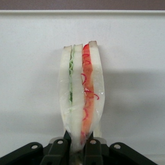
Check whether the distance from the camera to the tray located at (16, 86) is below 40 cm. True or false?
True.
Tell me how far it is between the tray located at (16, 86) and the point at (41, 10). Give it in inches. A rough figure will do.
Estimated: 5 in.
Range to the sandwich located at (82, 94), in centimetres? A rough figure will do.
About 14 cm.
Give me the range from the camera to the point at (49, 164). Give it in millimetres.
That's 86 mm.
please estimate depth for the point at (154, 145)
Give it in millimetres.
Estimated at 256 mm.
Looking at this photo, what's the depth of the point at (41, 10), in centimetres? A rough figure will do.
Estimated at 21 cm.
